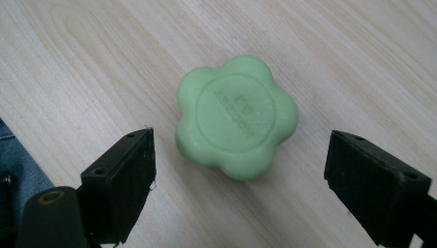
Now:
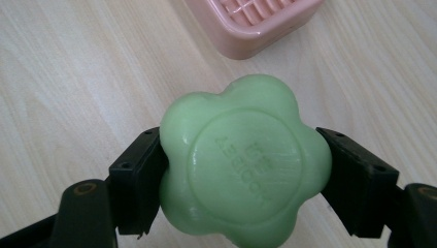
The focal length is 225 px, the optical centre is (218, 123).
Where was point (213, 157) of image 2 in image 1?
moved
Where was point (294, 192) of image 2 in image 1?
moved
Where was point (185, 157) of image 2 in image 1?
moved
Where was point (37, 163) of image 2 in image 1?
[34, 24]
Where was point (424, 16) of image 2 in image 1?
out of view
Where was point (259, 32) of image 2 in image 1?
out of view
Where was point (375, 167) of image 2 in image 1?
on the gripper
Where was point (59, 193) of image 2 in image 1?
[60, 49]
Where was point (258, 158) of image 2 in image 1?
moved
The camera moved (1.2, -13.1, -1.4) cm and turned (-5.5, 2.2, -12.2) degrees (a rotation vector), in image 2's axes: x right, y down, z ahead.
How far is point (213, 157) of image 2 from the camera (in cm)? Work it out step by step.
Match in image 1: it moved, so can't triangulate
Depth ≈ 6.8 cm
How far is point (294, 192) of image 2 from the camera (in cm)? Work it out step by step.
Match in image 1: it moved, so can't triangulate
Depth ≈ 7.0 cm
